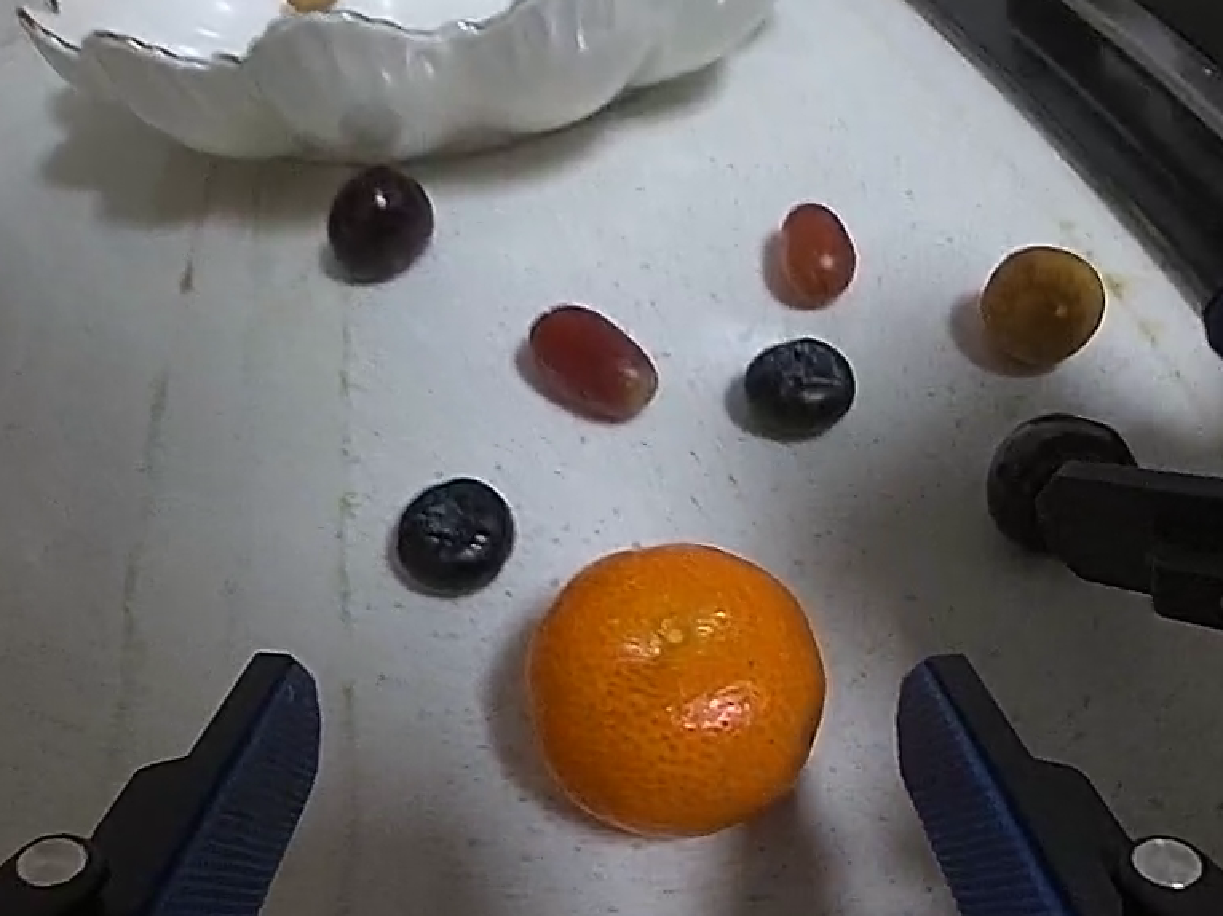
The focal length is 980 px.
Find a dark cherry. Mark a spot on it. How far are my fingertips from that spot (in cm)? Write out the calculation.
Where the fingertips would meet: at (605, 666), depth: about 13.1 cm
Dark cherry: at (380, 225), depth: about 23.7 cm
Ahead = object depth - fingertip depth = 23.7 - 13.1 = 10.6 cm
Right of the fingertips: about -5.6 cm
Down from the fingertips: about -8.1 cm
Straight-line distance = sqrt(ahead^2 + right^2 + down^2) = sqrt(10.6^2 + (-5.6)^2 + (-8.1)^2) = 14.5 cm
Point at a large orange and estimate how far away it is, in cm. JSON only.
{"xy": [676, 688], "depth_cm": 12.9}
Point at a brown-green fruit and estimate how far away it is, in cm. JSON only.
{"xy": [1043, 305], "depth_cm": 19.4}
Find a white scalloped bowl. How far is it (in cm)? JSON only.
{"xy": [444, 78], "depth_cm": 22.2}
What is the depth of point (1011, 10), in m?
0.323
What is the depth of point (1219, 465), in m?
0.183
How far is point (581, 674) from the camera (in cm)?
13.2
